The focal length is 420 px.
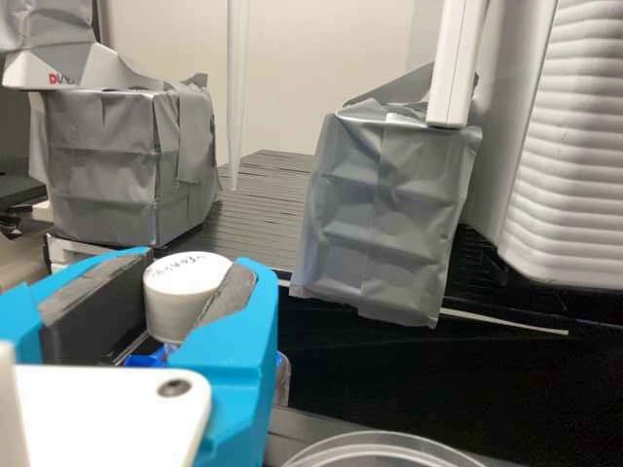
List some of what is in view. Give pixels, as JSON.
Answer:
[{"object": "white cap", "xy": [183, 283]}]

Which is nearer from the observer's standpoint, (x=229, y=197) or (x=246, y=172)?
(x=229, y=197)

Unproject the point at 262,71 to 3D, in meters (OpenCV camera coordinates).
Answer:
(-0.091, -0.304, 0.796)

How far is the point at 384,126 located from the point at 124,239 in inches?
8.30

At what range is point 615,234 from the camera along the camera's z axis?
20.6cm

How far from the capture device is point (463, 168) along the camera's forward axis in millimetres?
226

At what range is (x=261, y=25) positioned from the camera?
30.32 inches

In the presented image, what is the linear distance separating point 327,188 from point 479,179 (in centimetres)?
10.9

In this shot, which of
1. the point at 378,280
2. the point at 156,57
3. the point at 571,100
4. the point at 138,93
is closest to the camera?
the point at 571,100

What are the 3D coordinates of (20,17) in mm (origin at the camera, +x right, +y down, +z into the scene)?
(-185, -138, 272)

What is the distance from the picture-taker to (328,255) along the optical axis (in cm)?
26.3

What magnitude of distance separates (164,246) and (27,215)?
0.134m

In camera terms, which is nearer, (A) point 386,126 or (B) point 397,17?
(A) point 386,126

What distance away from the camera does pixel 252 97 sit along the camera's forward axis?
0.817m

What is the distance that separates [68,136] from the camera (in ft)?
1.006

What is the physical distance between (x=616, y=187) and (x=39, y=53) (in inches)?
13.64

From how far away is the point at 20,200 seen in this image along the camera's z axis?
0.362 metres

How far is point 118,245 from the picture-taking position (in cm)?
32.4
